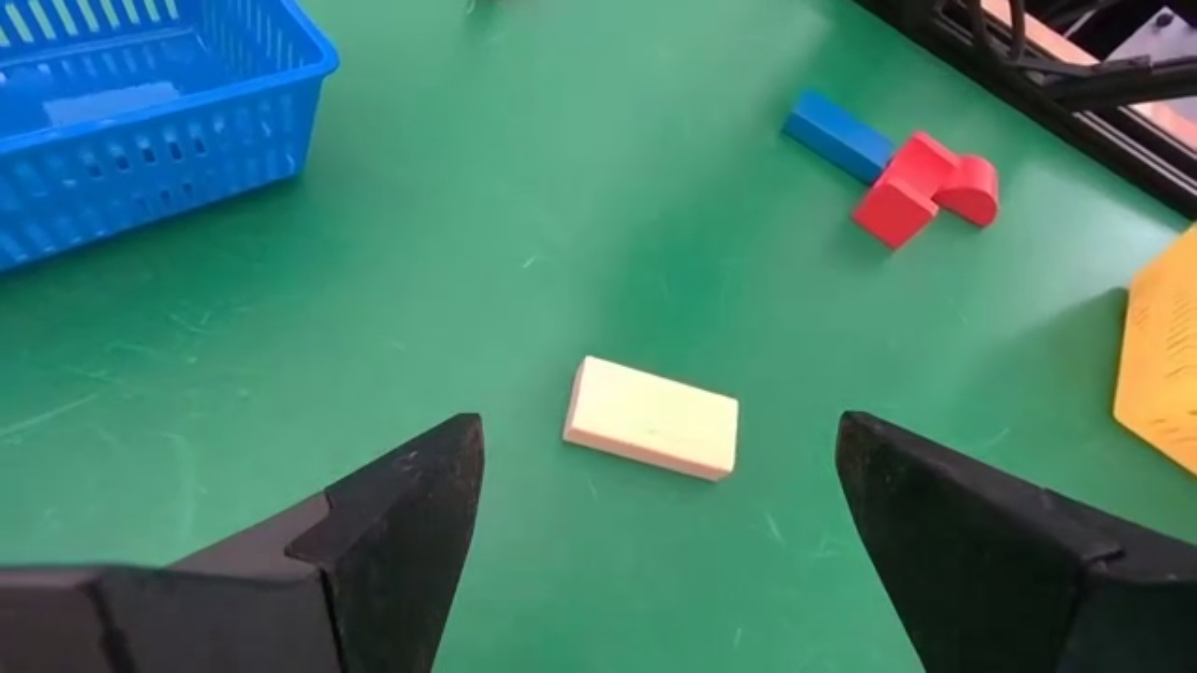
- Which way should a wrist camera swing, left or right, to re-center its view from the tan block located at (646, 417) to the red half-round block located at (966, 195)?
- right
- Suppose the tan block located at (646, 417) is moved to where the red half-round block located at (966, 195) now sits. Which way does it go in the image, right or left?
- right
